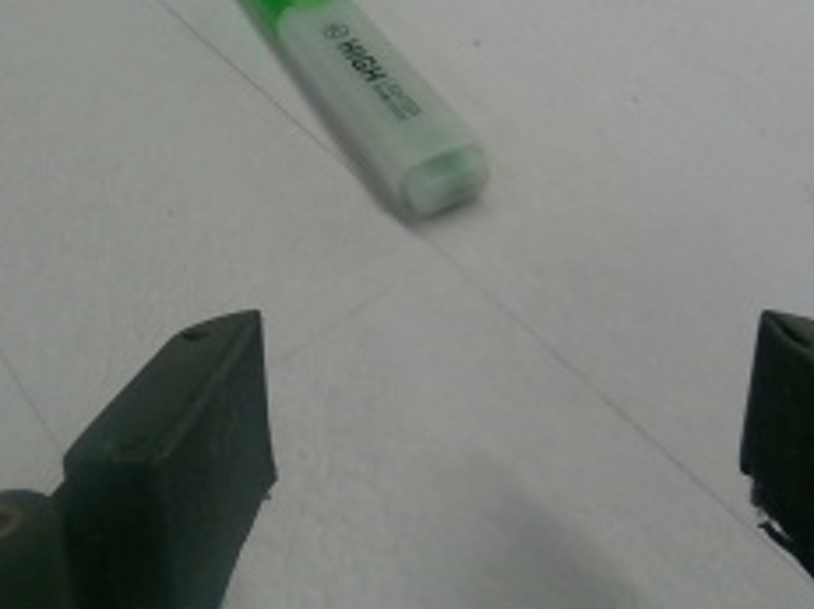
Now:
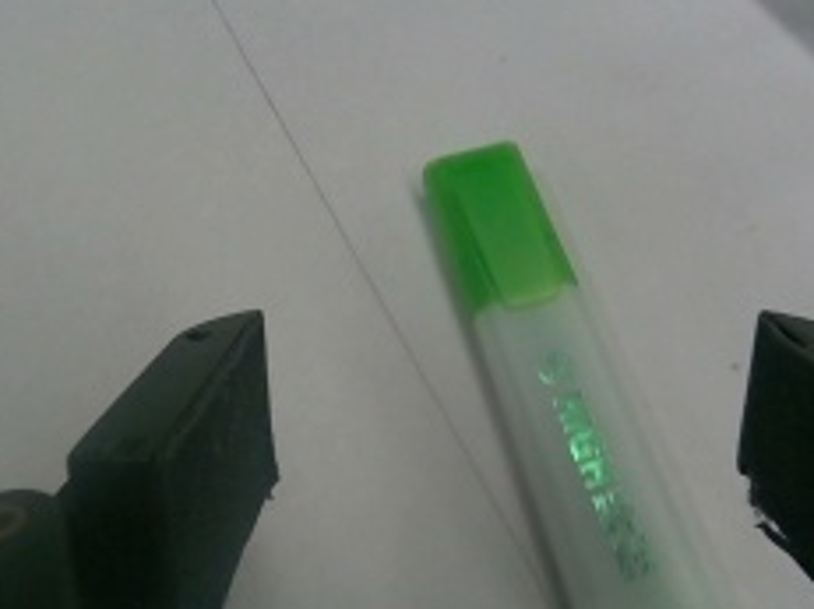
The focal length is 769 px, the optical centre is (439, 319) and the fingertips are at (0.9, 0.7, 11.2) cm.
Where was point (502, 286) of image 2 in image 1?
[293, 0]
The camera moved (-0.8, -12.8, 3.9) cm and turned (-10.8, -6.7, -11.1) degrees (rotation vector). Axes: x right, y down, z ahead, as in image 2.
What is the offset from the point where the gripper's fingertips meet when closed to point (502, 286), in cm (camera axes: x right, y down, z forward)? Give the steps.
Same point in image 1: (293, 0)
Lens distortion: small
With the camera's turn undone = (293, 0) rotated by (10.8, 6.7, 11.1) degrees = (458, -197)
Disparity in y = -197 − 286 = -483 px
Pixels from centre = -197 − 319 = -516 px
Depth = (focal length × move down − pixels from centre × move ahead) ÷ disparity = (769 × (-12.8) − (-516) × 3.9) ÷ (-483) = (-9843.2 − (-2012.4)) ÷ (-483) = -7830.8 ÷ (-483) = 16.2 cm
Right of the camera = (x − centre x) × depth ÷ focal length = (502 − 439) × 16.2 ÷ 769 = 1.3 cm
Down from the camera = (y − centre y) × depth ÷ focal length = (286 − 319) × 16.2 ÷ 769 = -0.7 cm
Offset = (right, down, depth) − fingertips = (1.3, -0.7, 16.2) − (0.9, 0.7, 11.2) = (0.4, -1.4, 5.0) cm
Is that point where the fingertips would close? no
